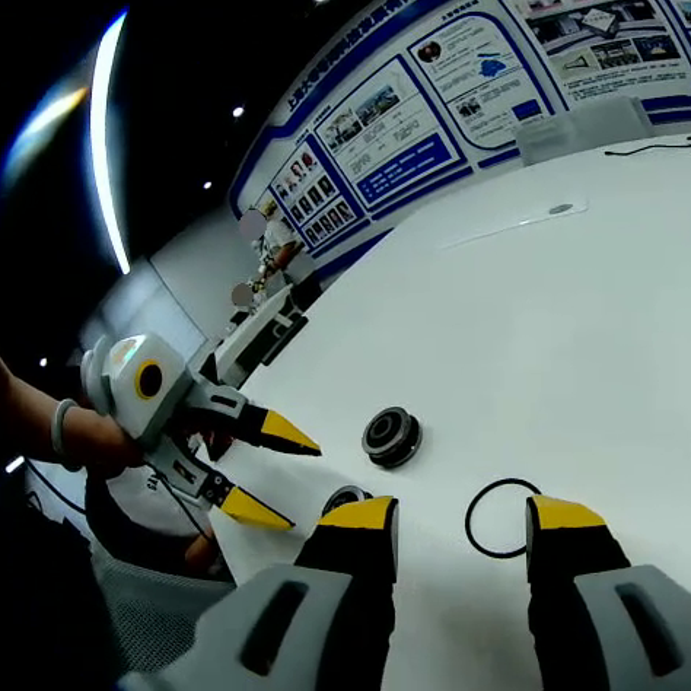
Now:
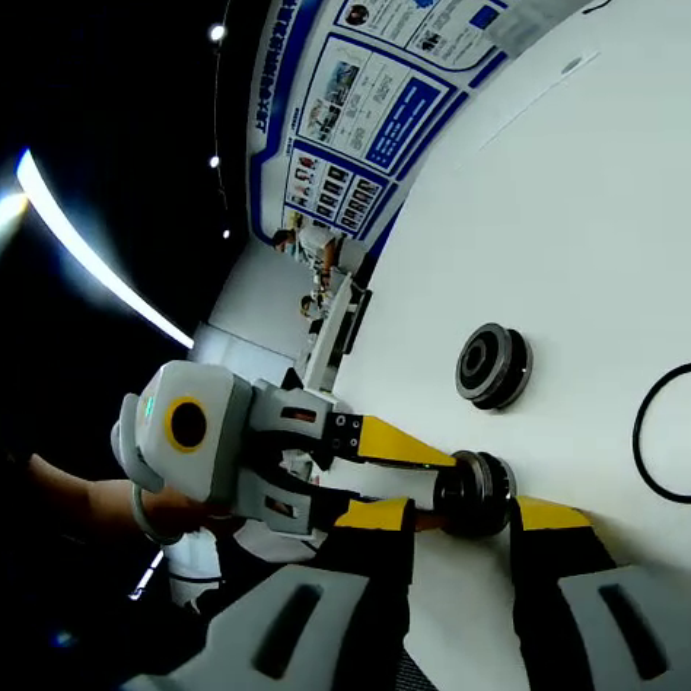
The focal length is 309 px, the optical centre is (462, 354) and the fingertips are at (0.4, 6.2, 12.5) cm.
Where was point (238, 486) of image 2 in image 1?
[161, 440]
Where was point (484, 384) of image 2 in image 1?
[383, 447]
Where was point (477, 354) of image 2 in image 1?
[384, 425]
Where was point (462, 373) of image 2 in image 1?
[369, 435]
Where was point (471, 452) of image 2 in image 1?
[359, 489]
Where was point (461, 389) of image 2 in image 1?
[364, 445]
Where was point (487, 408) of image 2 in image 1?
[379, 464]
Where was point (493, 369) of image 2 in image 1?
[392, 440]
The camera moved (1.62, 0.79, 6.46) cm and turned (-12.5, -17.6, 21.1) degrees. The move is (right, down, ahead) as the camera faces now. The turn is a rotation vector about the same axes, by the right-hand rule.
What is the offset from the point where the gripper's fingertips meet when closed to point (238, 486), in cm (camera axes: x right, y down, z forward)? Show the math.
In image 1: (161, 440)
Lens distortion: too large to triangulate
Depth by eye: about 13.3 cm
Right of the camera: about -13.0 cm
Down from the camera: about 7.7 cm
From the fingertips = (right, down, depth) - fingertips = (-13.0, 7.7, 13.3) - (0.4, 6.2, 12.5) = (-13.4, 1.5, 0.8) cm
If I closed now, would that point be between the fingertips? no
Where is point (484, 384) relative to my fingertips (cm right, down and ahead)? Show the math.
In image 1: (383, 447)
Lens distortion: too large to triangulate
Depth by eye: about 14.2 cm
Right of the camera = (x - centre x) * depth / focal length = (484 - 462) * 14.2 / 309 = 1.0 cm
Down from the camera = (y - centre y) * depth / focal length = (384 - 354) * 14.2 / 309 = 1.4 cm
From the fingertips = (right, down, depth) - fingertips = (1.0, 1.4, 14.2) - (0.4, 6.2, 12.5) = (0.6, -4.8, 1.7) cm
If I closed now, would that point be between the fingertips? no
